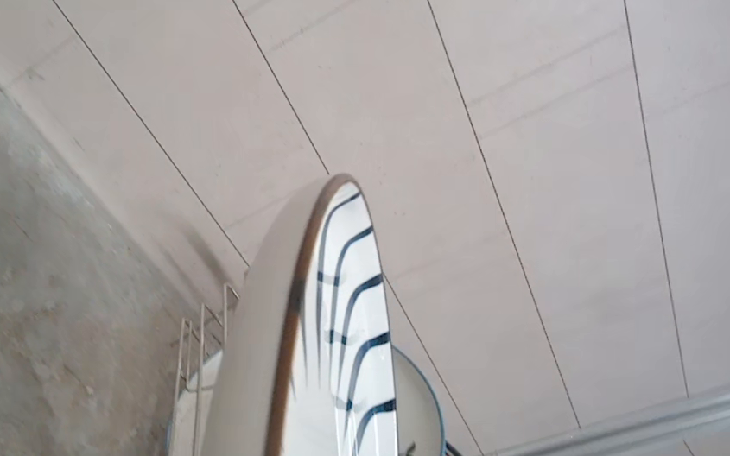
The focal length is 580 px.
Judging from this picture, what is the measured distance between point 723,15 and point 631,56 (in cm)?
6.7

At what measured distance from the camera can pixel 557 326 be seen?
79.3 centimetres

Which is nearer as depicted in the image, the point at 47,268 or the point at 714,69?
the point at 47,268

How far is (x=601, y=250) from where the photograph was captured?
72.3cm

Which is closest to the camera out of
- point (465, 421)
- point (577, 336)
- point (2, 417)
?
point (2, 417)

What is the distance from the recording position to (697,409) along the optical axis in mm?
926

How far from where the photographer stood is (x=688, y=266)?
76.4 centimetres

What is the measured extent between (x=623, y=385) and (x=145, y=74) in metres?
0.731

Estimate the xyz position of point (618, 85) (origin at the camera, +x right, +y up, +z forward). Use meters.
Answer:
(0.206, 0.116, 0.596)

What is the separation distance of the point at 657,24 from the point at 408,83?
0.197 meters

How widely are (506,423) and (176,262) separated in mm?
543

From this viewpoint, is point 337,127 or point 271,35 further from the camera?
point 337,127

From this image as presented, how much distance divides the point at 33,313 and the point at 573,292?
0.603 m

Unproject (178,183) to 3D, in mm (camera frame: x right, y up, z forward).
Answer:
(-185, 40, 547)

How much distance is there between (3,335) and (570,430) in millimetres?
823

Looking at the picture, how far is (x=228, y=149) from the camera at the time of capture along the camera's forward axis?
0.539 meters

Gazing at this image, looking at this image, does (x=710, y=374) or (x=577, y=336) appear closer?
(x=577, y=336)

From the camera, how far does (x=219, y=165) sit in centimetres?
54.7

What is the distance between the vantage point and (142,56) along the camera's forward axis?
1.519 feet

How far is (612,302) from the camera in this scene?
78.2 centimetres

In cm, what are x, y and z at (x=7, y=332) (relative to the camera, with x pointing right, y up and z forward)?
(-22.4, -6.3, 32.0)

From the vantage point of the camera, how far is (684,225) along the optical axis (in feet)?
2.374

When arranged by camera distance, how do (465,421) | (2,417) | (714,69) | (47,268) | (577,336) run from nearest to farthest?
1. (2,417)
2. (47,268)
3. (714,69)
4. (577,336)
5. (465,421)
